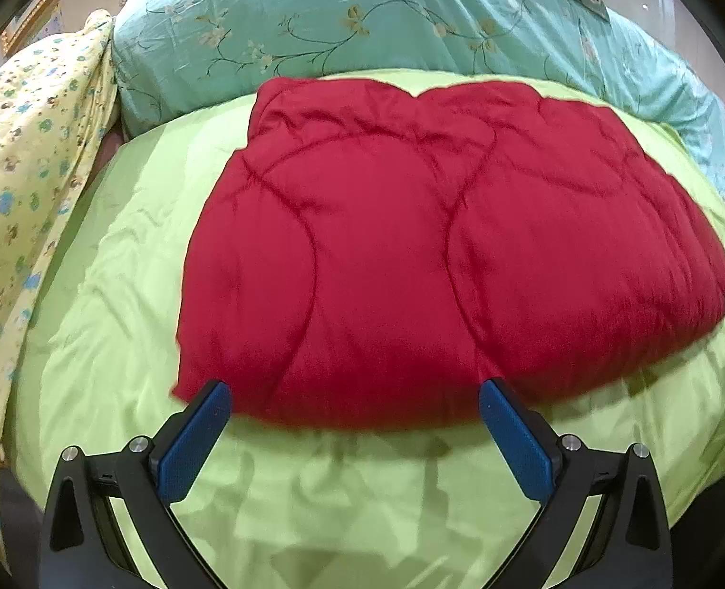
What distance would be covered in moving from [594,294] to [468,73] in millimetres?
509

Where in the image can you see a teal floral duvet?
(370, 27)

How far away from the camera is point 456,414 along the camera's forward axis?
125 mm

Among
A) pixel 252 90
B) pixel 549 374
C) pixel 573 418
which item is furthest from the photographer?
pixel 252 90

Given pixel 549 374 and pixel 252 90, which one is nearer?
pixel 549 374

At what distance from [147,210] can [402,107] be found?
0.327 m

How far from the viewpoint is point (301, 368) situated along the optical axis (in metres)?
0.114

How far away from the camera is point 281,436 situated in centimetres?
15.2

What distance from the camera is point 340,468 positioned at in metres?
0.143

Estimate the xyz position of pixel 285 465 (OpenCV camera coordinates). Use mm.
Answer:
(-44, 98, 143)

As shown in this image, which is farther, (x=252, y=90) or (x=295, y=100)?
(x=252, y=90)

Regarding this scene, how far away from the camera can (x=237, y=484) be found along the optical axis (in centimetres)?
13.4

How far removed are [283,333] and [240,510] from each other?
0.116 metres

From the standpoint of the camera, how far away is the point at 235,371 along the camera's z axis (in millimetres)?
115

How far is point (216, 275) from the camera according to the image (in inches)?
5.13

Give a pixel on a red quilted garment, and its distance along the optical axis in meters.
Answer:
(416, 251), 0.127 meters

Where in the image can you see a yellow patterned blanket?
[32, 150]

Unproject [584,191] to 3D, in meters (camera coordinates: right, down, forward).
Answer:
(0.144, -0.066, 0.140)

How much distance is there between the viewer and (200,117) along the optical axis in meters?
0.405

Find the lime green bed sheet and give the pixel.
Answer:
(107,317)

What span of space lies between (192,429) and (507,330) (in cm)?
12.4
